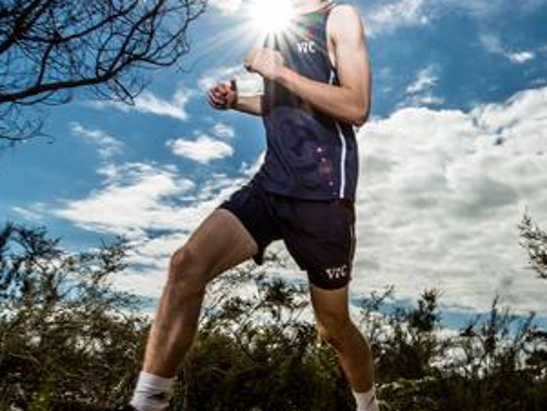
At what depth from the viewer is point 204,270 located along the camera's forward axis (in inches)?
114

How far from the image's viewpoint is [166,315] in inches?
113

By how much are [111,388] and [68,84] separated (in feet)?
11.2

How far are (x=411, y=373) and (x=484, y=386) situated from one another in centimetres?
69

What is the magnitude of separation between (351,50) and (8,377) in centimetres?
248

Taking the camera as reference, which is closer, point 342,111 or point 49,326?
point 342,111

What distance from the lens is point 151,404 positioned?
276cm

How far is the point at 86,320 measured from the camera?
14.6 ft

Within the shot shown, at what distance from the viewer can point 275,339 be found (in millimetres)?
5023

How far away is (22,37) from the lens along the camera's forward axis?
5.84 m

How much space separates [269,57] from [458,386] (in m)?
3.75

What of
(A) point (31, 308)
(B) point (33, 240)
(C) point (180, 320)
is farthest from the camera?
(B) point (33, 240)

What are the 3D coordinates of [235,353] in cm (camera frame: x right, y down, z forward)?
(-26, 103, 459)

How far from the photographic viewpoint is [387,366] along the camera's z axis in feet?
20.2

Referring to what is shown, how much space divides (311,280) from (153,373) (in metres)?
0.81

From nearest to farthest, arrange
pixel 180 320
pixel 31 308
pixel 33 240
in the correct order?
pixel 180 320 → pixel 31 308 → pixel 33 240

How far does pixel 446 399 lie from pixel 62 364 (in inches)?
119

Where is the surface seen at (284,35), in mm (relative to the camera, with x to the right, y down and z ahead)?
(60, -870, 3449)

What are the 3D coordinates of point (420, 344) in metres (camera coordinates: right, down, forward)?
(1.43, 1.35, 6.31)

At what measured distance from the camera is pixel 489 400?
18.2 feet

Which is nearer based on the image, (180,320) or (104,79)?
(180,320)

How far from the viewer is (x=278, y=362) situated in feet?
15.2

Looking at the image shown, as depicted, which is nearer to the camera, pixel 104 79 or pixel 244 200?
pixel 244 200
